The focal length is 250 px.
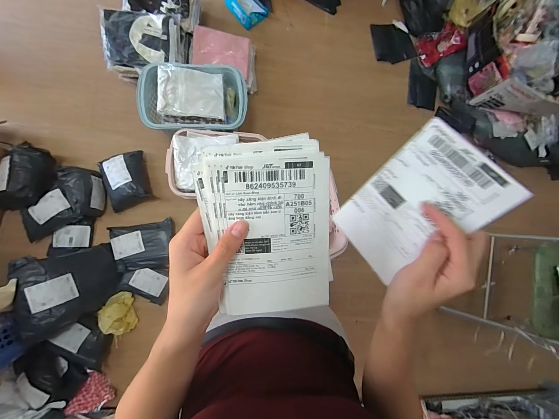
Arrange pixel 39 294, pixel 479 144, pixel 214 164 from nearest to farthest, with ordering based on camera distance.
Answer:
pixel 214 164, pixel 39 294, pixel 479 144

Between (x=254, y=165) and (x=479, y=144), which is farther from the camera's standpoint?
(x=479, y=144)

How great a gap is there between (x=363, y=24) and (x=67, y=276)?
198.2 centimetres

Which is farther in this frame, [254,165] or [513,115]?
[513,115]

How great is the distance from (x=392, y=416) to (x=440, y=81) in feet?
5.806

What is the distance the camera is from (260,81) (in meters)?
1.349

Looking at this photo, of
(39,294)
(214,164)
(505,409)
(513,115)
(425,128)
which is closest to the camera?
(214,164)

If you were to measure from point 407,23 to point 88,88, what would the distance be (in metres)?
1.809

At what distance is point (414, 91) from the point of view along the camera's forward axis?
1439 mm

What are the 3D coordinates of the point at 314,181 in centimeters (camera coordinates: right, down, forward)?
(3.3, -2.6, 23.7)

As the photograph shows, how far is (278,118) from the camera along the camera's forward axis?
137.6 cm

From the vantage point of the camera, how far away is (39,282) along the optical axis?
3.188 ft

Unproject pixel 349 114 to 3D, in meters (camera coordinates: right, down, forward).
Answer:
(0.396, -0.535, 1.420)

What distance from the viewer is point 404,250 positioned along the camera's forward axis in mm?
270

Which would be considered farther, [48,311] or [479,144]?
[479,144]

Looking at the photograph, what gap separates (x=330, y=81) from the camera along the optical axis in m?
1.418

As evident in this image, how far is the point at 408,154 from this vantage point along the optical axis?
258mm

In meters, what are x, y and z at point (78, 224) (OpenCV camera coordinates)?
(-0.934, 0.070, 1.172)

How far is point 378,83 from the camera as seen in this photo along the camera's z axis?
4.739 feet

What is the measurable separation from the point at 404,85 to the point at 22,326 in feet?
7.037

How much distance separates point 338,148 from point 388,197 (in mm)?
1250

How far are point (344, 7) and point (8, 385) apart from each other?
246.8cm

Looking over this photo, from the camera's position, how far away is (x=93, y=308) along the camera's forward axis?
1108 millimetres
